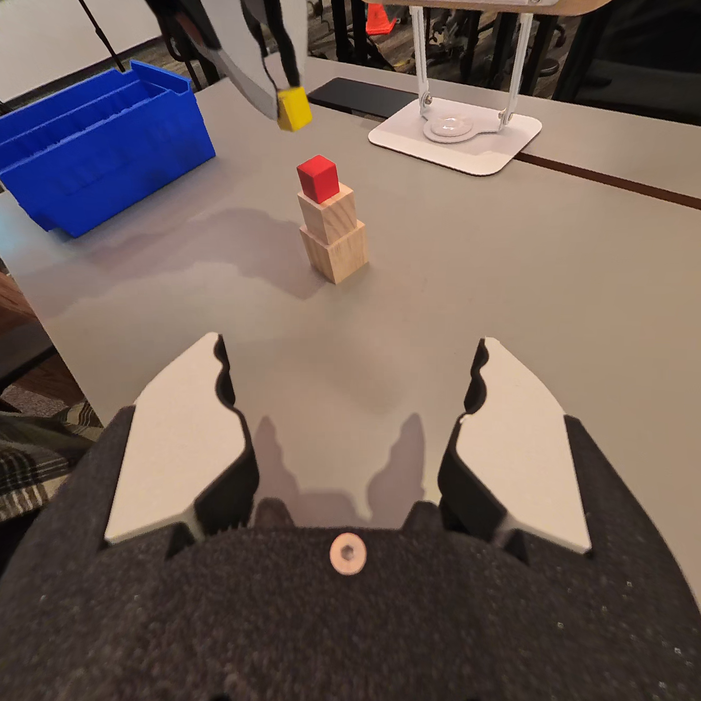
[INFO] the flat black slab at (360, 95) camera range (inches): 22.5
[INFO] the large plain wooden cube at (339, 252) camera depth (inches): 12.0
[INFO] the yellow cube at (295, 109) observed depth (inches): 8.5
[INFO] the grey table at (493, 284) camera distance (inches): 12.1
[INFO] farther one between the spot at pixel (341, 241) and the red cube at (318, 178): spot at pixel (341, 241)
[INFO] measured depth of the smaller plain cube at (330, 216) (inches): 10.7
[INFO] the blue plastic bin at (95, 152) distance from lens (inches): 15.8
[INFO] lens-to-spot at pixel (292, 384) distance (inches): 11.0
